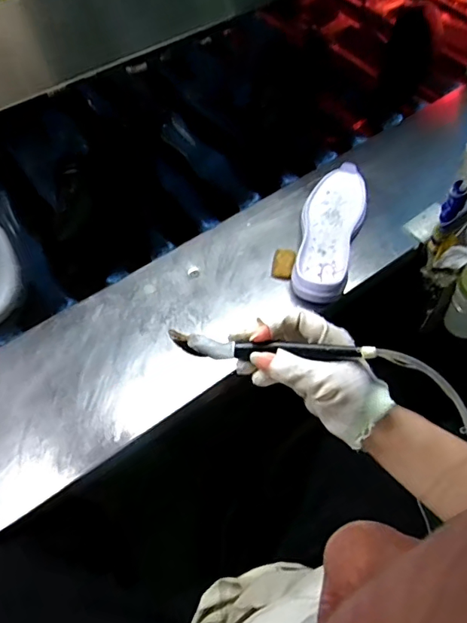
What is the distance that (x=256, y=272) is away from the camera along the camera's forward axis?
2.495 feet

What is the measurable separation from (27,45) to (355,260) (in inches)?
26.50

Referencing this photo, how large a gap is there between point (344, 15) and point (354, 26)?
0.06m

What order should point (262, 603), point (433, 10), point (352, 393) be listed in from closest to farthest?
point (352, 393), point (262, 603), point (433, 10)

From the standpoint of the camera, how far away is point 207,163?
3.175 feet

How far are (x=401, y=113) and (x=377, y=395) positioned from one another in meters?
0.90

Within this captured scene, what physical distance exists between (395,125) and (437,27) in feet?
1.06

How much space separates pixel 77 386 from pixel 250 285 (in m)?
0.29

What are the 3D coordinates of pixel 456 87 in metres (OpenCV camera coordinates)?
(0.501, -0.504, 1.050)

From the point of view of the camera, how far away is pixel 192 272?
0.77 m

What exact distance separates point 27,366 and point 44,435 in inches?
4.15

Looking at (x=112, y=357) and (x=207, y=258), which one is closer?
(x=112, y=357)

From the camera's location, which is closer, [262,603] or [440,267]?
[262,603]

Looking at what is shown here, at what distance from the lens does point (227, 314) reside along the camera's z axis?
719 millimetres

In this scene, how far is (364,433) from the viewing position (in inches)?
14.72

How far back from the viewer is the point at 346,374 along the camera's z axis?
376mm

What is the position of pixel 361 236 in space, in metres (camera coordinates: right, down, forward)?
(0.208, -0.121, 0.770)

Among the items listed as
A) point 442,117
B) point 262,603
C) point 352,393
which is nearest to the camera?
point 352,393

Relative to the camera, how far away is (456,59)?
1129 millimetres

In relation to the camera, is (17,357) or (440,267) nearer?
(17,357)

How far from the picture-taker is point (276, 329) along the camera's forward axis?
388 mm

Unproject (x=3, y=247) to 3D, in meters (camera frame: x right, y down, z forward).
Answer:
(-0.192, -0.054, 0.409)

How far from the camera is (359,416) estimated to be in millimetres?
371
